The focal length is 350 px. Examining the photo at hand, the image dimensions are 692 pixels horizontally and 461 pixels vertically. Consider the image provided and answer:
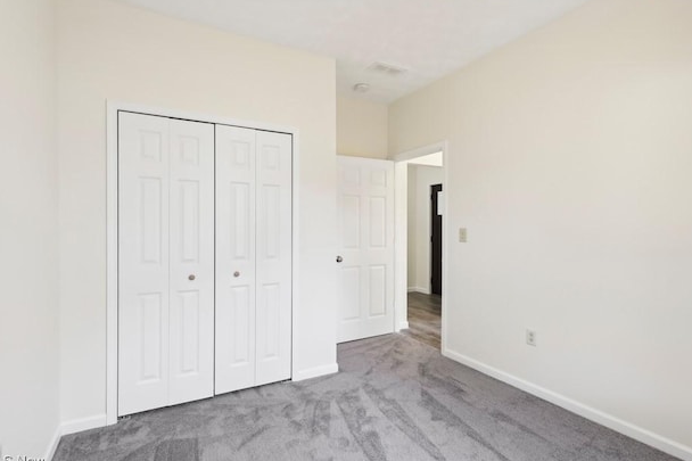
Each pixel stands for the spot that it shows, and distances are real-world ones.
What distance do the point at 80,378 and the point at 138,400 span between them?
37cm

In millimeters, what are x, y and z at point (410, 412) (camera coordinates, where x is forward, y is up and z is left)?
(2306, -1201, -424)

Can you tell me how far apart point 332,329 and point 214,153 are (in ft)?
5.56

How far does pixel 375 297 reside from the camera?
3.91 m

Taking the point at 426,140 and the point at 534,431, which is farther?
the point at 426,140

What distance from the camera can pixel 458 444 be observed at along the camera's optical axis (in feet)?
6.47

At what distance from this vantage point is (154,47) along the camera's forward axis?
2308mm

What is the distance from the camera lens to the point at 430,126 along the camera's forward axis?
3.53 metres

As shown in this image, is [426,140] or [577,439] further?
[426,140]

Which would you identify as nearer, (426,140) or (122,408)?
(122,408)

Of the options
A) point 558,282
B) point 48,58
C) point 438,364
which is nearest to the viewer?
point 48,58

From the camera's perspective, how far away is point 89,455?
1.86 m

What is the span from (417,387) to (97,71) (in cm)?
305

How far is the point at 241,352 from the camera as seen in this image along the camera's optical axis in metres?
2.60

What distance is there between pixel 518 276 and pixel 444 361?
1.09 metres

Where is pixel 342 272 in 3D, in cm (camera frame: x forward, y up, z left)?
(371, -45, 4)

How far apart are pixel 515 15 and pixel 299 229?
2.14 metres

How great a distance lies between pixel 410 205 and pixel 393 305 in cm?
307

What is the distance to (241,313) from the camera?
260 centimetres

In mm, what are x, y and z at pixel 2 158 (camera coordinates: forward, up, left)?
(1314, 270, 1292)

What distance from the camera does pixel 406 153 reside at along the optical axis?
3839 mm

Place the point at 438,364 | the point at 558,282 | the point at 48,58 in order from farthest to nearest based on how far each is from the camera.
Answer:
the point at 438,364, the point at 558,282, the point at 48,58

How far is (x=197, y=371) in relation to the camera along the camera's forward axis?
2.44 metres
